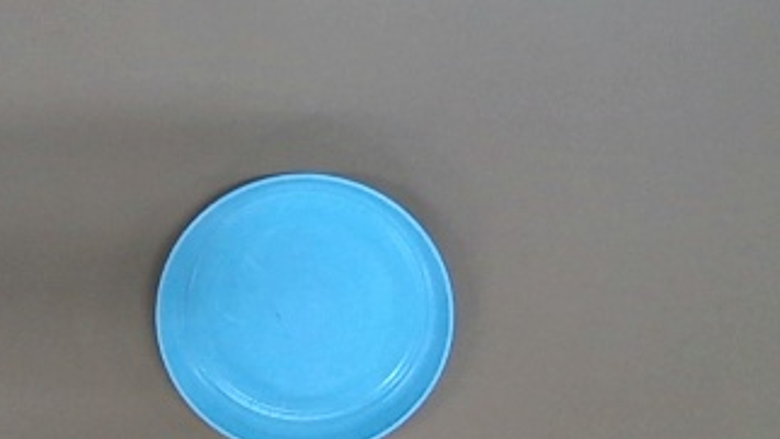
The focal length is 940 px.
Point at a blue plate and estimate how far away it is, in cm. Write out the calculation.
Pixel: (306, 294)
Edge pixels: (158, 316), (451, 316)
Size in pixels = 451 − 158 = 293 px
True size ≈ 19.6 cm
Distance = focal length × true size ÷ size in pixels = 940 × 19.6 ÷ 293 = 62.9 cm
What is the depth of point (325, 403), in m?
0.652
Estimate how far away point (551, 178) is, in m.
0.630
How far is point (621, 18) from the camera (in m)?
0.611
